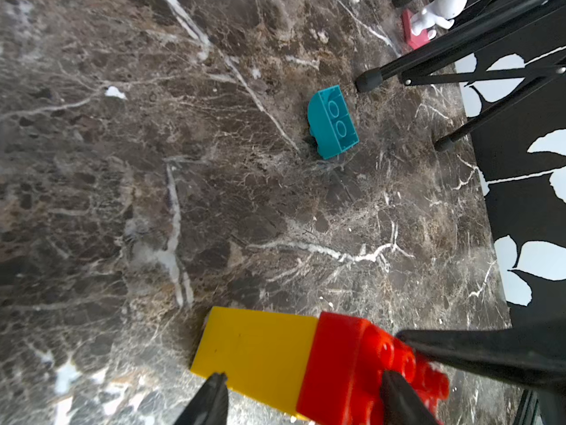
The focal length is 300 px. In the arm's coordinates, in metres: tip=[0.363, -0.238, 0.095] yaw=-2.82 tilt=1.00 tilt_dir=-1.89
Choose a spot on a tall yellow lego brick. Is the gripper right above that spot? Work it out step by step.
Tall yellow lego brick: pixel (253, 346)
Going straight down, the gripper lands at: (208, 360)
Offset right in the picture: about 0.008 m
Offset up in the picture: about 0.007 m
Picture right, in the arm's axes = (cos(yaw), sin(yaw)) = (cos(-2.82), sin(-2.82)) = (-0.949, -0.316)
Picture up, in the arm's axes = (-sin(yaw), cos(yaw)) = (0.316, -0.949)
Move = offset right * picture right + offset up * picture up = 0.008 * (-0.949, -0.316) + 0.007 * (0.316, -0.949) = (-0.005, -0.009) m
New position = tip + move = (0.363, -0.238) + (-0.005, -0.009) = (0.358, -0.247) m
Length of the move = sqrt((-0.005)^2 + (-0.009)^2) = 0.010 m
Lined up (within 0.02 m)? 0.010 < 0.02, so yes
